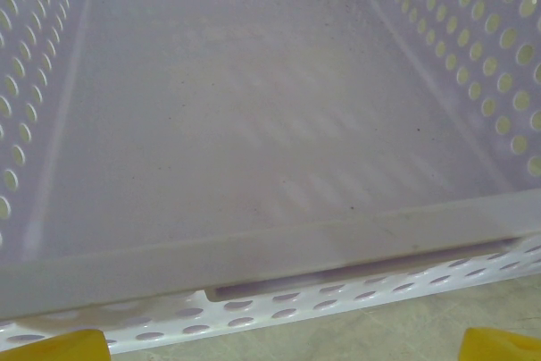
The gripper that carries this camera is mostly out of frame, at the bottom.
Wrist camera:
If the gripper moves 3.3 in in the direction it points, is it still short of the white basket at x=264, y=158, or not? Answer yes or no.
Yes
